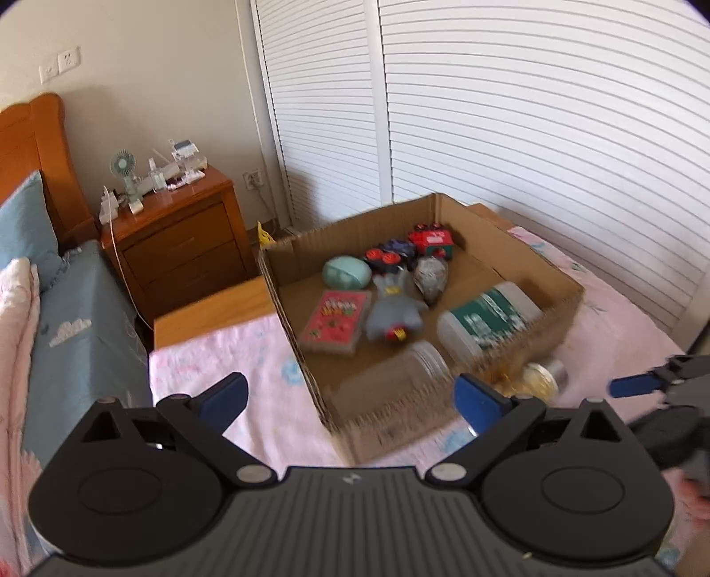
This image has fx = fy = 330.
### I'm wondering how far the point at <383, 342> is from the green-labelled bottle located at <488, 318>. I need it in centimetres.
8.8 cm

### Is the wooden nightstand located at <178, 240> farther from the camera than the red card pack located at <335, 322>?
yes

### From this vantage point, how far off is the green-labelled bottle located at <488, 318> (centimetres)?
23.4 cm

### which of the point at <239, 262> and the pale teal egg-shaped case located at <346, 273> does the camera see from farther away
the point at <239, 262>

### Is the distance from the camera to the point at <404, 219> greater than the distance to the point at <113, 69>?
no

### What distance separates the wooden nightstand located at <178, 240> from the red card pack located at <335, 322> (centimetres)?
81.6 cm

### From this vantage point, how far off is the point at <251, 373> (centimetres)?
28.5 cm

